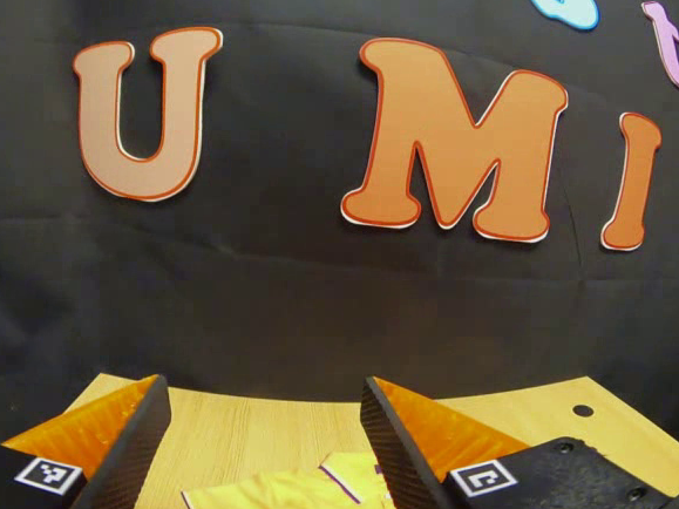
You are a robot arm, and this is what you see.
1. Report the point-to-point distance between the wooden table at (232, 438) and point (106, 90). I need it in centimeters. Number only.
67.4
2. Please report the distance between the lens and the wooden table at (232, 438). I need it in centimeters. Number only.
50.4
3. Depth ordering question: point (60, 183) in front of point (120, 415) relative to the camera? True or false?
false
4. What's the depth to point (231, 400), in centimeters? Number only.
61.1
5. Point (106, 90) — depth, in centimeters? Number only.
47.3
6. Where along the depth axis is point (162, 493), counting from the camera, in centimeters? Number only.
35.3
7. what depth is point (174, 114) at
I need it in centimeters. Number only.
49.4
